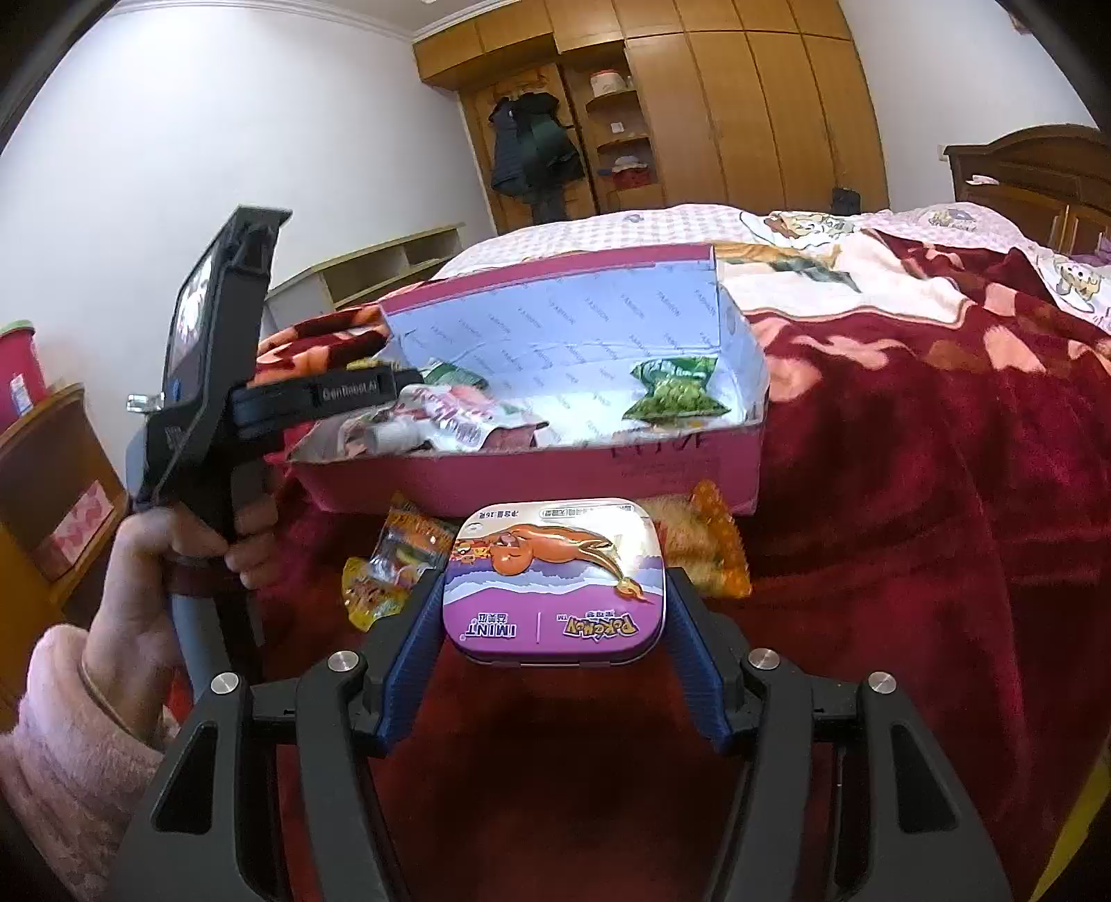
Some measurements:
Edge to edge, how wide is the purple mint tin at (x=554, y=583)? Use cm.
roughly 5.8 centimeters
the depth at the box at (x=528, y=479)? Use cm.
roughly 19.2 centimeters
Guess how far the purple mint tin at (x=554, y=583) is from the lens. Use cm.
roughly 10.5 centimeters
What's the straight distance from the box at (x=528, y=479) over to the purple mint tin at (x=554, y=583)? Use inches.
roughly 3.6 inches
